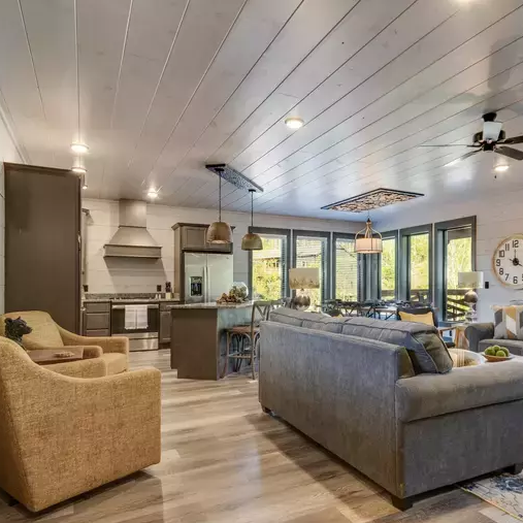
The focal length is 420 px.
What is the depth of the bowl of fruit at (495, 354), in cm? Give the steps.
Edges: (483, 355), (510, 353)
True size ~ 21.6 cm
Size in the image = sqrt((510 - 483)**2 + (355 - 353)**2) = 27 px
Distance from the camera = focal length * true size / size in the image = 420 * 21.6 / 27 = 336.0 cm
